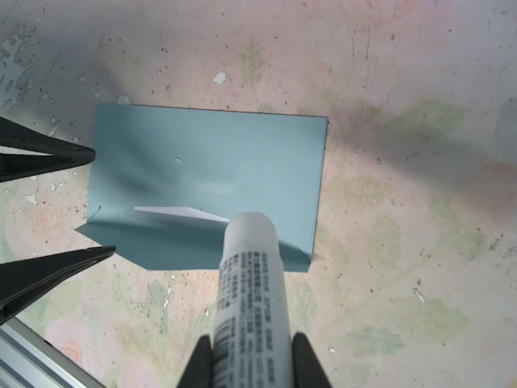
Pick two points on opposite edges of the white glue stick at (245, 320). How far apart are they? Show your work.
Actual size ≈ 2.1 cm
Opposite edges: (216, 320), (288, 320)
Apparent size = 288 − 216 = 72 px
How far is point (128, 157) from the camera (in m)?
0.28
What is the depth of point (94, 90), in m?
0.28
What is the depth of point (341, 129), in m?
0.23
